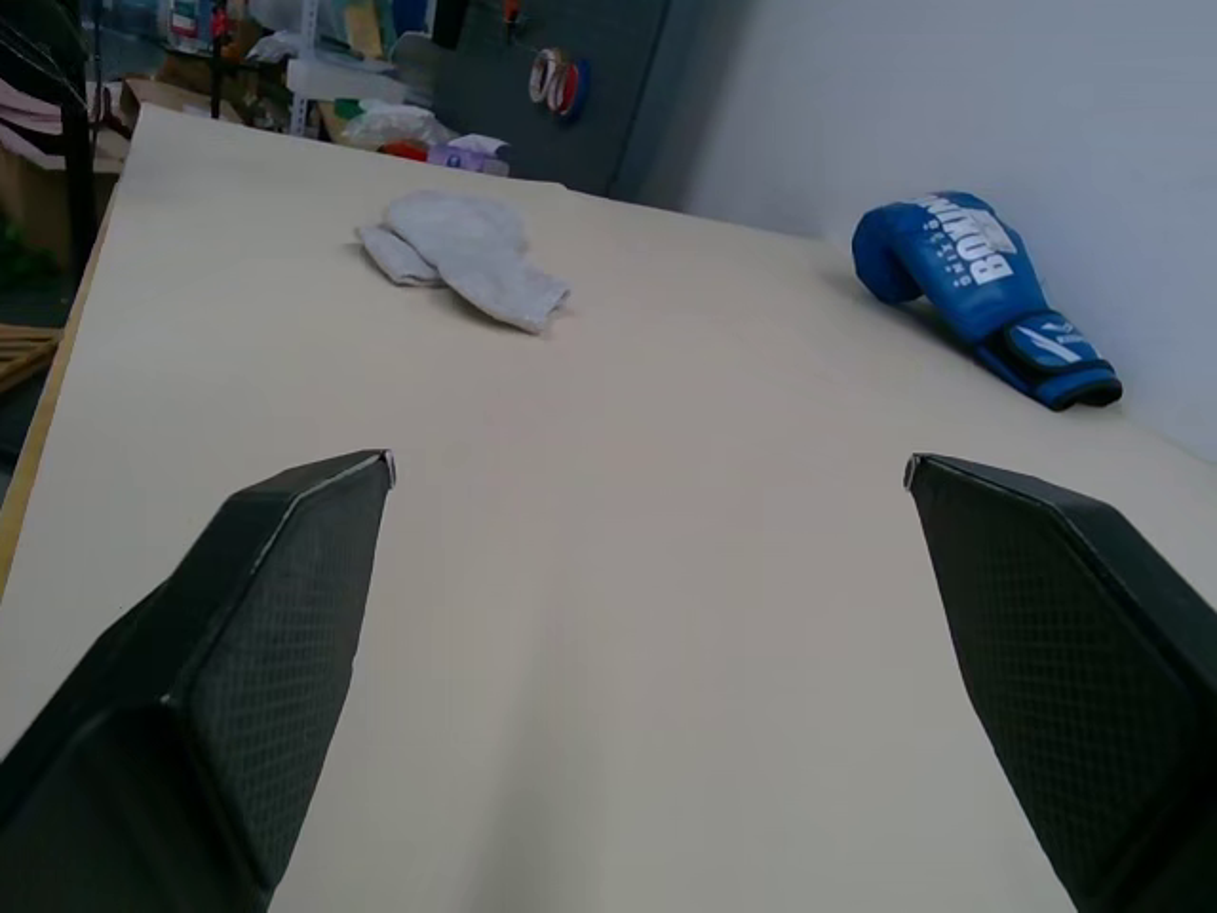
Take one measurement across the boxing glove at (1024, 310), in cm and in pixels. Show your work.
Real size ≈ 26.1 cm
Edges: (872, 211), (1114, 369)
Size in pixels = √((1114 − 872)² + (369 − 211)²) = 289 px
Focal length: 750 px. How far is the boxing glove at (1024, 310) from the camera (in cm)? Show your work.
Depth = focal length × real size ÷ size in pixels = 750 × 26.1 ÷ 289 = 67.7 cm
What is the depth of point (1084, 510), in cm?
7.2
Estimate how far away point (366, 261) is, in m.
0.455
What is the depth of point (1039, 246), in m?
0.746
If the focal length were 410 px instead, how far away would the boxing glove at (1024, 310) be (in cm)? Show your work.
Depth = focal length × real size ÷ size in pixels = 410 × 26.1 ÷ 289 = 37.0 cm
